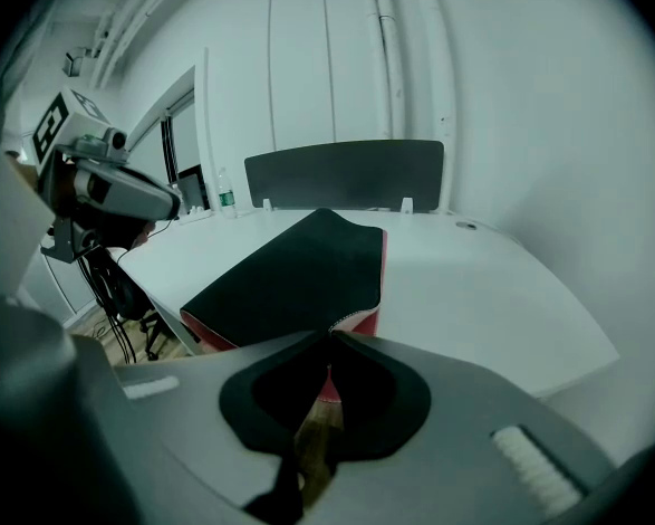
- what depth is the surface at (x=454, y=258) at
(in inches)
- Approximately 11.2 inches.
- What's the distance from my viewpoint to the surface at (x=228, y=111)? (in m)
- Close to 0.635 meters.
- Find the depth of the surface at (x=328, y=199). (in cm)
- Depth: 63.3 centimeters.
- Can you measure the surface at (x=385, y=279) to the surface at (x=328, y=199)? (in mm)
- Straight line: 475 millimeters.
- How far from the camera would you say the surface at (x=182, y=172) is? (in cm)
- Looks like 114.3 centimeters.
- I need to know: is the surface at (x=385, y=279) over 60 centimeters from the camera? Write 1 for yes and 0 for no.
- 0
